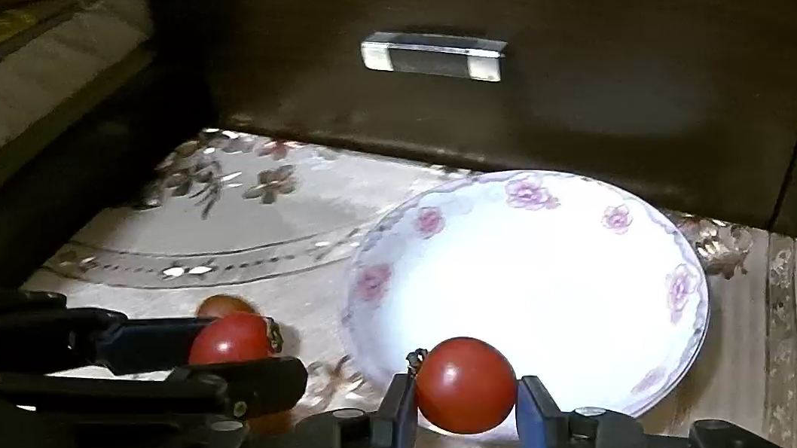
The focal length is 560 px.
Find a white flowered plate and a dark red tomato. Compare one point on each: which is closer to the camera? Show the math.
White flowered plate: pixel (554, 268), depth ≈ 30.5 cm
Dark red tomato: pixel (466, 380), depth ≈ 13.8 cm
Compare the depths: 13.8 < 30.5
Closer: dark red tomato
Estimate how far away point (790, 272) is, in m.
0.297
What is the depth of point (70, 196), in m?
0.359
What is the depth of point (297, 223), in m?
0.359
